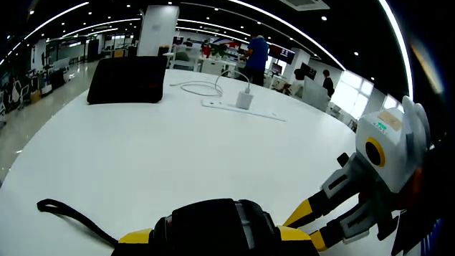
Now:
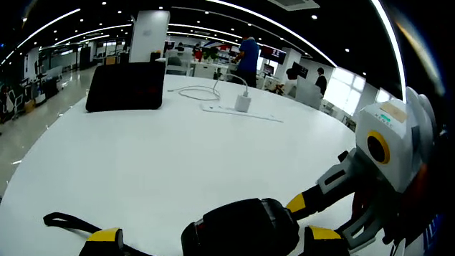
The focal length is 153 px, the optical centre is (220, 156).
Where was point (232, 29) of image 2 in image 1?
[241, 27]
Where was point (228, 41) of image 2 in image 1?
[238, 39]
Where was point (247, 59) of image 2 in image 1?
[255, 58]
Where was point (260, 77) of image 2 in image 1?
[268, 75]
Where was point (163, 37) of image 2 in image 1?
[171, 32]
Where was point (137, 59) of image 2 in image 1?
[145, 53]
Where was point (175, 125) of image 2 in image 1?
[173, 120]
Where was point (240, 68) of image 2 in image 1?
[247, 66]
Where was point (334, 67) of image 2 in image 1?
[342, 70]
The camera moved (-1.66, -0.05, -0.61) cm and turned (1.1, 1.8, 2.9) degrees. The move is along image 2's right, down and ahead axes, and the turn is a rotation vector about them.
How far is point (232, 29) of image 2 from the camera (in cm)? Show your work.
Same point in image 1: (241, 27)
Lens distortion: too large to triangulate
Depth ≈ 456.8 cm
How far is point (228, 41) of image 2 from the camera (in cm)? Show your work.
Same point in image 1: (238, 39)
Lens distortion: too large to triangulate
Depth ≈ 501.9 cm
